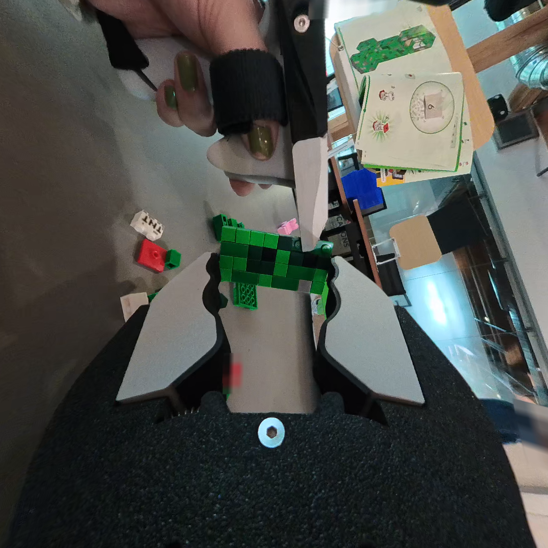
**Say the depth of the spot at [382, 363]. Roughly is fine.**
3 inches

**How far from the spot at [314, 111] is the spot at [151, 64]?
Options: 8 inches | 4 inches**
4 inches

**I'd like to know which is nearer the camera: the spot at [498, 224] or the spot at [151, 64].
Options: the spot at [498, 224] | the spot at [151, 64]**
the spot at [151, 64]

